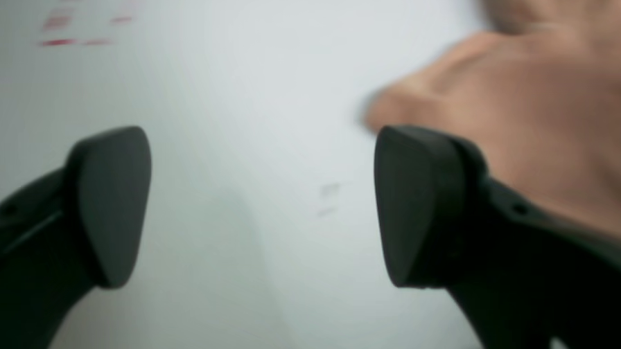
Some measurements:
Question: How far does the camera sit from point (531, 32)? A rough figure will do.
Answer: approx. 32 centimetres

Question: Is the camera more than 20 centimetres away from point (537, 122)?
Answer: yep

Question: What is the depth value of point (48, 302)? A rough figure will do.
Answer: approx. 7 centimetres

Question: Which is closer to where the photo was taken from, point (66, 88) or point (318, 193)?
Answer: point (318, 193)

